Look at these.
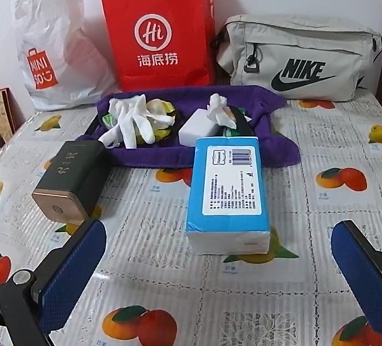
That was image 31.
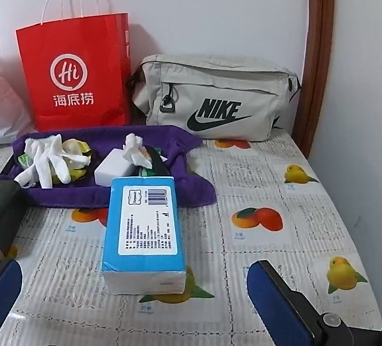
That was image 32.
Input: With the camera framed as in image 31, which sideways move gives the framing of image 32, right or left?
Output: right
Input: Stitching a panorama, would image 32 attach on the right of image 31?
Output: yes
